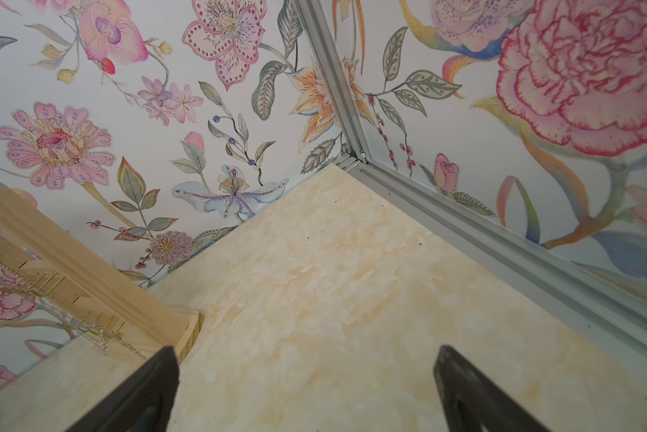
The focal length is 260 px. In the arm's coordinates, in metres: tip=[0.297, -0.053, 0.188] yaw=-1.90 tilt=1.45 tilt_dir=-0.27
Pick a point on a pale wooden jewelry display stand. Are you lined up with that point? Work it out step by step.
Pale wooden jewelry display stand: at (72, 277)
Going straight down, the gripper lands: below the picture
Gap right in the picture ≈ -0.295 m
Gap up in the picture ≈ 0.156 m
Picture right, in the arm's axes = (cos(yaw), sin(yaw)) = (cos(-1.90), sin(-1.90)) = (-0.323, -0.946)
Picture up, in the arm's axes = (-sin(yaw), cos(yaw)) = (0.946, -0.323)
Move = gap right × picture right + gap up × picture up = -0.295 × (-0.323, -0.946) + 0.156 × (0.946, -0.323) = (0.243, 0.229) m
Target = tip + move = (0.297, -0.053) + (0.243, 0.229) = (0.540, 0.176) m
Distance to move = √(0.243² + 0.229²) = 0.334 m
Lined up (within 0.02 m)? 0.334 ≥ 0.02, so no
